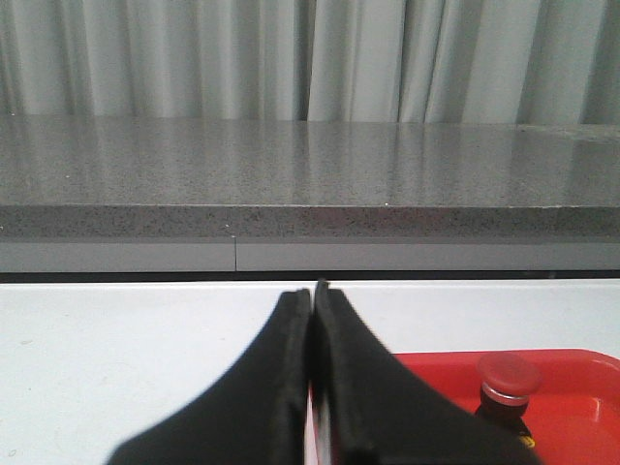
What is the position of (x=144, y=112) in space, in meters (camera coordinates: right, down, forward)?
(-0.412, -0.243, 1.184)

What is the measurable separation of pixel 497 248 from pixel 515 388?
0.32m

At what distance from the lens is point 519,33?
117.5cm

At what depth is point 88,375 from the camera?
413 mm

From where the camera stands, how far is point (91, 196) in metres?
0.56

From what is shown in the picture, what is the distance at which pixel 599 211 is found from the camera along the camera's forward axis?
0.56 meters

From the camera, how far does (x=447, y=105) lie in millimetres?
1233

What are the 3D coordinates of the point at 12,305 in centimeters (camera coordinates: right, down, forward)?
(-32.0, 10.1, 51.3)

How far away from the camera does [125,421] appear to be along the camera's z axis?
36.4cm

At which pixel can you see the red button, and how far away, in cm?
[509, 380], 29.7 cm

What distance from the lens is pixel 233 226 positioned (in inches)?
21.66

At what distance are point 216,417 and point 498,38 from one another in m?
1.31

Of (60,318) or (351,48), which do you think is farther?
(351,48)

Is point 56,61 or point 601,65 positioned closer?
point 56,61

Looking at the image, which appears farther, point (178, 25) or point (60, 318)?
point (178, 25)

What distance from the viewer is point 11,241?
1.786 ft

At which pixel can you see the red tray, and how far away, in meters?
[435, 374], 0.388 meters

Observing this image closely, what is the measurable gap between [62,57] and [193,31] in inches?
12.13

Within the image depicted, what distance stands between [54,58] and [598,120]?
1.38 metres
